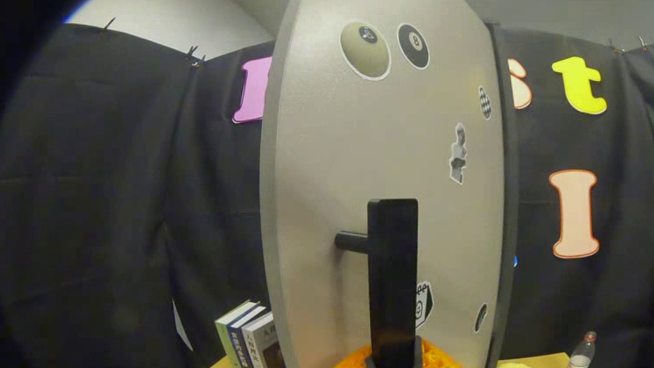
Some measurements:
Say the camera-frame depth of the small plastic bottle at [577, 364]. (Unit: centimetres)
33.4
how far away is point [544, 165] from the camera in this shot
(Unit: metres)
0.678
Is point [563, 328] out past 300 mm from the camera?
yes
